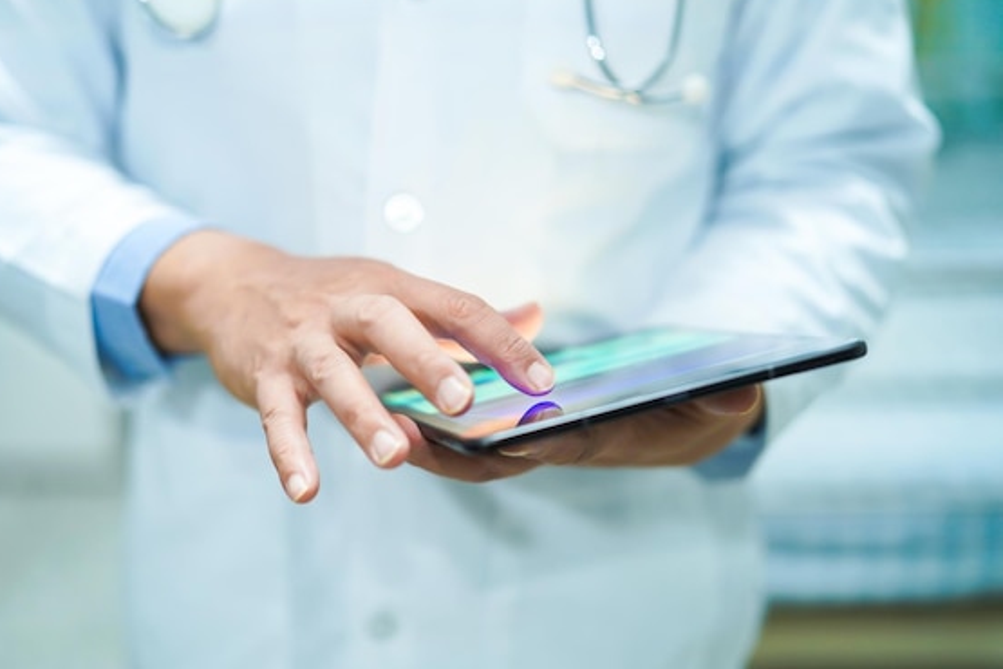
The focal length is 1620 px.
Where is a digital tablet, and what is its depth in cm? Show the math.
Position in the image: (617, 382)
Endpoints: (393, 411), (862, 342)
Size in pixels = √((862 − 393)² + (411 − 342)²) = 474 px
Actual size ≈ 23.5 cm
Distance from the camera = focal length × actual size / size in pixels = 1620 × 23.5 / 474 = 80.3 cm
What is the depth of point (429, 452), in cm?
79.8
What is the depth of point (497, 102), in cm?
95.4
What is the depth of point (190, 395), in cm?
107.1
